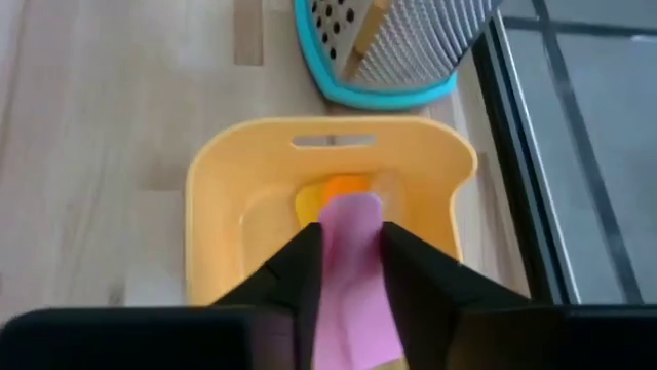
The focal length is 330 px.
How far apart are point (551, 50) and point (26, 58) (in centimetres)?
160.6

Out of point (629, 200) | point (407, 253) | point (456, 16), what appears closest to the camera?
point (407, 253)

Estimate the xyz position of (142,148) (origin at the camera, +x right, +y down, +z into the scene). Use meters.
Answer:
(-0.124, -0.025, 0.224)

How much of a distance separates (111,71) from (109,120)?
39 mm

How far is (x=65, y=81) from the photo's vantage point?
0.745 ft

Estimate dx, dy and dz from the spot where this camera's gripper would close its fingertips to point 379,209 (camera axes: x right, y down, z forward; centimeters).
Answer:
(0.5, -1.2, -0.8)

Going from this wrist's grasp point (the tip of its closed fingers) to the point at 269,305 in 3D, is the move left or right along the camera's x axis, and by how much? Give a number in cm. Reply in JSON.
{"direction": "left", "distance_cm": 2.1}

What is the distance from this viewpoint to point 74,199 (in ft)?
0.681

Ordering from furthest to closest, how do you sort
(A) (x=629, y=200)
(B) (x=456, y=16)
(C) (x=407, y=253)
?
(A) (x=629, y=200) → (B) (x=456, y=16) → (C) (x=407, y=253)

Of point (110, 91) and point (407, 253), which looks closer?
point (407, 253)

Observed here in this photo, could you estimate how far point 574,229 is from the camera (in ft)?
3.583

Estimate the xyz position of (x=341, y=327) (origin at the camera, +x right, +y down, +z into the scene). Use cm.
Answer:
(0.4, 4.3, 10.1)

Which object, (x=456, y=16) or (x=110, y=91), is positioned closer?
(x=456, y=16)

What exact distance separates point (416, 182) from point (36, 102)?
9.98 inches

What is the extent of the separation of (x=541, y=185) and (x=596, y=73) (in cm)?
149.4

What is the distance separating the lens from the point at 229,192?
193 mm

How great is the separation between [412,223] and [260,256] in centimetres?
10.1

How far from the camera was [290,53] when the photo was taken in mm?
264

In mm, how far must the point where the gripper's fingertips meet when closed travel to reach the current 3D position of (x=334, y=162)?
100

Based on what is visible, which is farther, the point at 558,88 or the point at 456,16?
the point at 558,88

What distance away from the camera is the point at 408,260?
0.078 metres

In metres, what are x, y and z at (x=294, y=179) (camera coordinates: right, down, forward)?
(-0.021, -0.004, 0.218)

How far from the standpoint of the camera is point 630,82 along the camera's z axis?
1359mm

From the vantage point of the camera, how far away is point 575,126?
4.033 feet

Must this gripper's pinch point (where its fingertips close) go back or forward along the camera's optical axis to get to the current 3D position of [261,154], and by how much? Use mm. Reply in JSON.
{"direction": "forward", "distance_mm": 73}

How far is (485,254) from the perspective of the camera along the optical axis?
245 millimetres

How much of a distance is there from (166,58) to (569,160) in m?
1.346
